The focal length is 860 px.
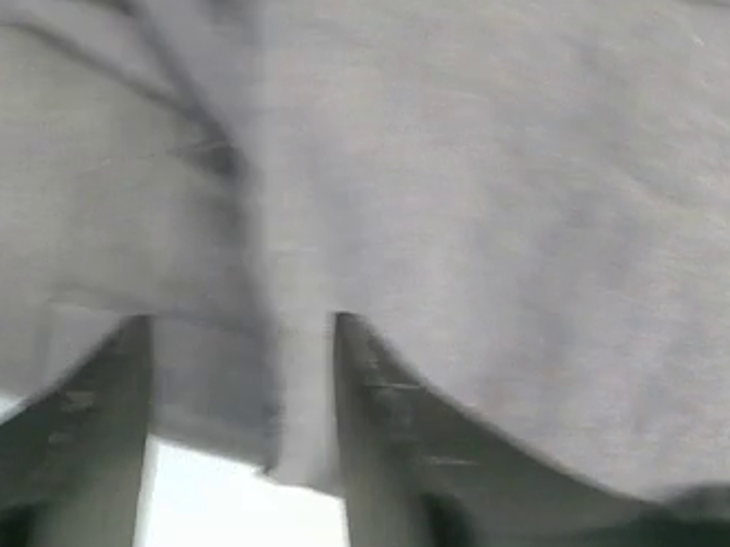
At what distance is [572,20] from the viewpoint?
197 mm

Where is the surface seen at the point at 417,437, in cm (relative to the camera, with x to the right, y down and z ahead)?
(0.5, 1.7, 9.4)

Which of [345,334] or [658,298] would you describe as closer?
[345,334]

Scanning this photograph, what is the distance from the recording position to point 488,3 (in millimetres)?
196

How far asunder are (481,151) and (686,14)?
0.176ft

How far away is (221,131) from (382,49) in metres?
0.041

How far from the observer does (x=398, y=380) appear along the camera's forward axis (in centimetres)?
11.2

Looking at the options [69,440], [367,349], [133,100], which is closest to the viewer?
[69,440]

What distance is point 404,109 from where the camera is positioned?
0.659ft

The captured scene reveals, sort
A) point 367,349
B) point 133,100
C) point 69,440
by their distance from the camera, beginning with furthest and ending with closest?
point 133,100, point 367,349, point 69,440

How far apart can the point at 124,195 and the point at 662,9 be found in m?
0.129

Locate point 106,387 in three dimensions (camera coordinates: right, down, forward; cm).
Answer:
(-3.2, 1.4, 10.5)

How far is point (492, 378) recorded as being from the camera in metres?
0.213

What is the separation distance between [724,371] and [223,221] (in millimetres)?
122

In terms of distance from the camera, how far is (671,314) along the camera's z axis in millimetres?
210

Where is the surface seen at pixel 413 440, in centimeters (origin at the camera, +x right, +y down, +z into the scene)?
(0.5, 1.7, 9.3)

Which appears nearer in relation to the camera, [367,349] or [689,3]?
[367,349]

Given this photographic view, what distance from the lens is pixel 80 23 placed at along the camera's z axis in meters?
0.189

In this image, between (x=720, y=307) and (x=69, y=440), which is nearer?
(x=69, y=440)

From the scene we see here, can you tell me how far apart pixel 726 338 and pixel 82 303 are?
15.3cm

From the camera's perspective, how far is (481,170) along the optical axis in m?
0.203

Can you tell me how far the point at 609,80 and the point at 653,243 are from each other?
0.127 feet

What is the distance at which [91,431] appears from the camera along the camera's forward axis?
0.297ft
